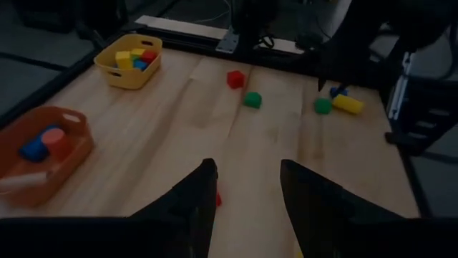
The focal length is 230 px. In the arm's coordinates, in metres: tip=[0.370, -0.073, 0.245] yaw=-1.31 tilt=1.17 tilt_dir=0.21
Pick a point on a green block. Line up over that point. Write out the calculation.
Green block: at (253, 99)
Where the gripper would land: below the picture
Gap right in the picture ≈ 0.062 m
Gap up in the picture ≈ 0.351 m
Picture right, in the arm's axes = (cos(yaw), sin(yaw)) = (cos(-1.31), sin(-1.31)) = (0.258, -0.966)
Picture up, in the arm's axes = (-sin(yaw), cos(yaw)) = (0.966, 0.258)
Move = gap right * picture right + gap up * picture up = 0.062 * (0.258, -0.966) + 0.351 * (0.966, 0.258) = (0.355, 0.031) m
New position = tip + move = (0.370, -0.073) + (0.355, 0.031) = (0.725, -0.042) m
Length of the move = sqrt(0.355^2 + 0.031^2) = 0.356 m
Lined up already (within 0.02 m)? 0.356 >= 0.02, so no
